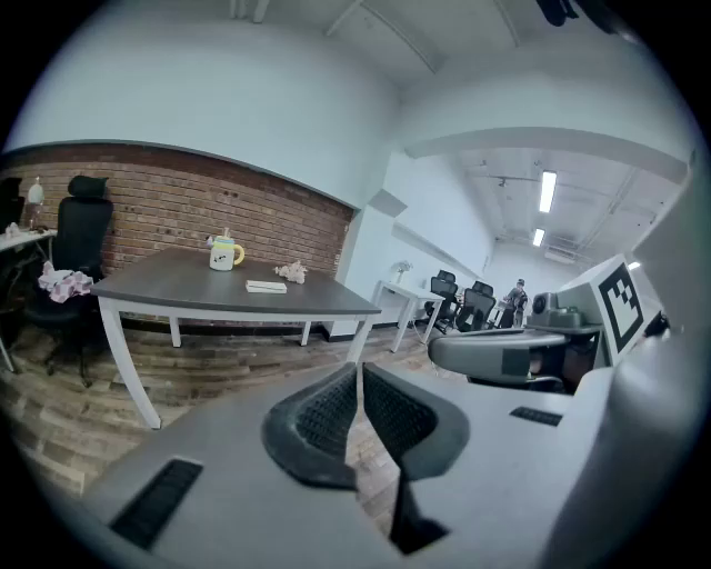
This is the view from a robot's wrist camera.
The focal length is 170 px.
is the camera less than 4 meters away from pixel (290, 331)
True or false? True
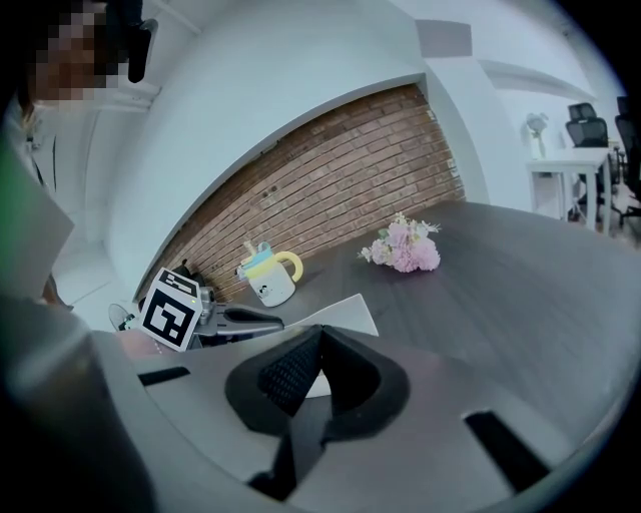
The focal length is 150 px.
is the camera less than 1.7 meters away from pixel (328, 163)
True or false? True
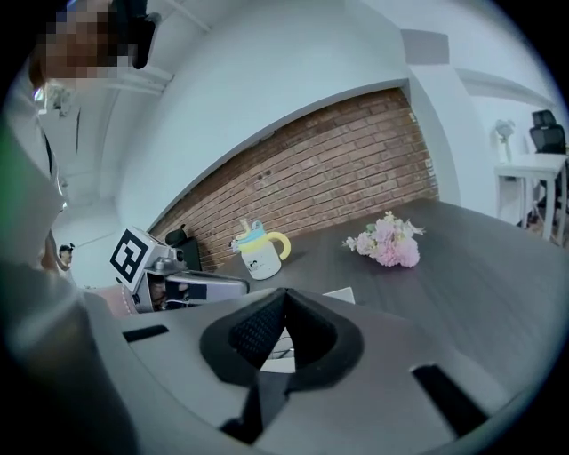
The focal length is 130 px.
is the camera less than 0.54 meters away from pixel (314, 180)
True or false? False
